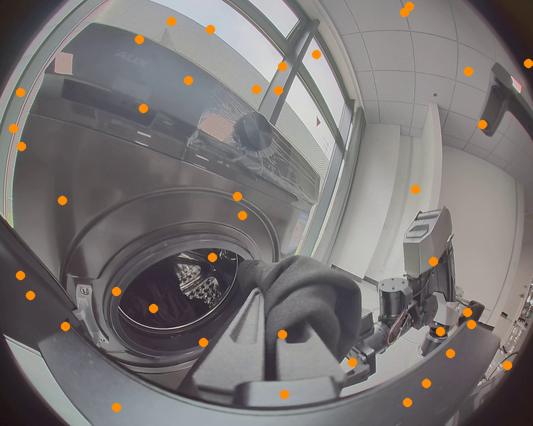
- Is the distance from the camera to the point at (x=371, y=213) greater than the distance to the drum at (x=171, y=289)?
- yes
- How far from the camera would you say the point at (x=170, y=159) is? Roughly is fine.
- around 14 cm
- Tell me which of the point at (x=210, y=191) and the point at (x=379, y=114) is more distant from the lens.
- the point at (x=379, y=114)
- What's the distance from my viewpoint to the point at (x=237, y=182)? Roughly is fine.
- around 21 cm
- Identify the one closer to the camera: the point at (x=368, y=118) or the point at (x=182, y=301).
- the point at (x=182, y=301)
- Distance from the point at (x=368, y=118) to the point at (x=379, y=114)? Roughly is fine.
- around 26 cm
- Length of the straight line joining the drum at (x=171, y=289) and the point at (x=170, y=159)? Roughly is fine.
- around 41 cm
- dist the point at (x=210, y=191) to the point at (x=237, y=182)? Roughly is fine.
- around 4 cm
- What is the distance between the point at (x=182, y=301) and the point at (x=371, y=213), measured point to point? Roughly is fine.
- around 247 cm
